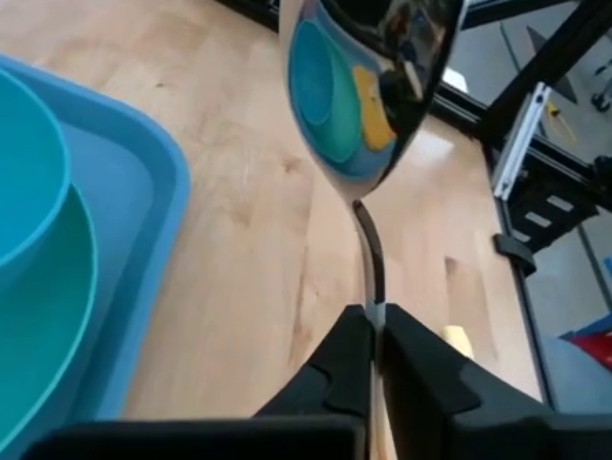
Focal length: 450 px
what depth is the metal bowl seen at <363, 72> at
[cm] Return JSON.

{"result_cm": 8.7}

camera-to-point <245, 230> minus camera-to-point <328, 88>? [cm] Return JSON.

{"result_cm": 24.4}

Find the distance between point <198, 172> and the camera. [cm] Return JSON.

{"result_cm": 35.6}

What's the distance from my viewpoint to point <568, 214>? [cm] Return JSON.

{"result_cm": 69.9}

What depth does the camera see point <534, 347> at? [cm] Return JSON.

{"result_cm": 40.7}

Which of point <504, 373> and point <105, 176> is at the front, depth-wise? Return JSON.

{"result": "point <105, 176>"}

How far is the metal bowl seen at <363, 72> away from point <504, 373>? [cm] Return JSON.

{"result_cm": 35.6}

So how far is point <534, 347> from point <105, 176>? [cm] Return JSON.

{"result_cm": 39.4}

